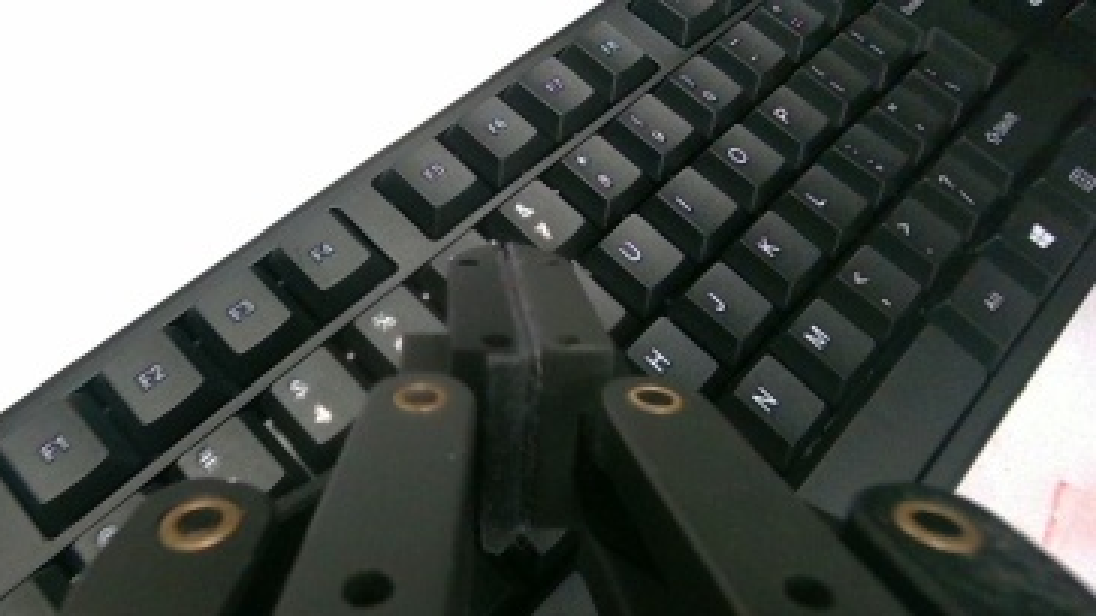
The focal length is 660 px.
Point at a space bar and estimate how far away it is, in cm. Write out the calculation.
Position in the image: (889, 442)
Endpoints: (864, 408), (928, 458)
Size in the image = √((928 - 864)² + (458 - 408)²) = 81 px
Physical size ≈ 1.5 cm
Distance = focal length × physical size / size in the image = 660 × 1.5 / 81 = 12.2 cm
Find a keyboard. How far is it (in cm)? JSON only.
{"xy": [801, 170], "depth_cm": 14.7}
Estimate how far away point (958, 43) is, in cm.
16.5
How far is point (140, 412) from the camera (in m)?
0.11
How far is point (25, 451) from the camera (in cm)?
10.5
